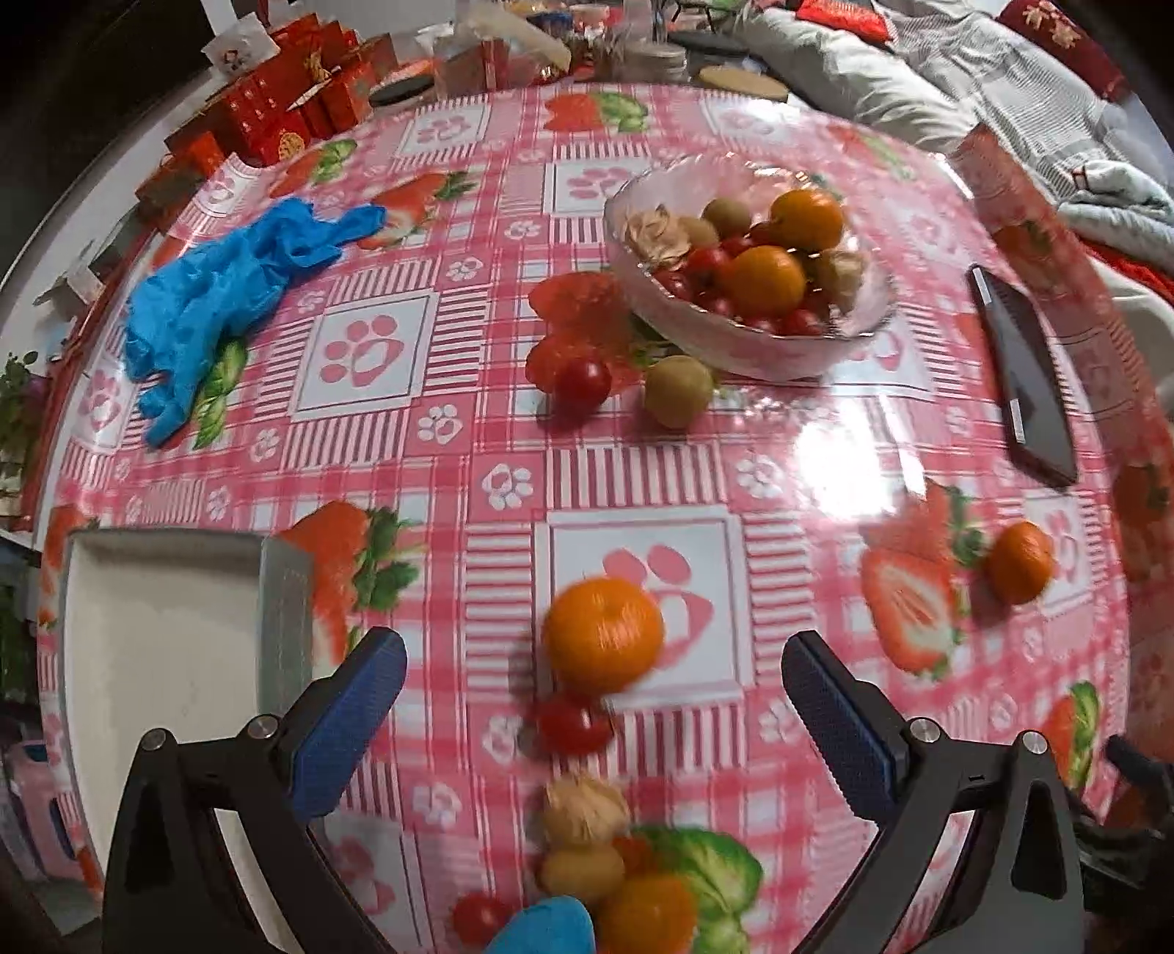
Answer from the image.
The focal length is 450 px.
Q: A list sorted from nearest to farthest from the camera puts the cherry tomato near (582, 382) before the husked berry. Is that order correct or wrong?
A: wrong
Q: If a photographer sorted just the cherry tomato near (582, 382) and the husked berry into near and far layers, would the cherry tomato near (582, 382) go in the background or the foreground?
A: the background
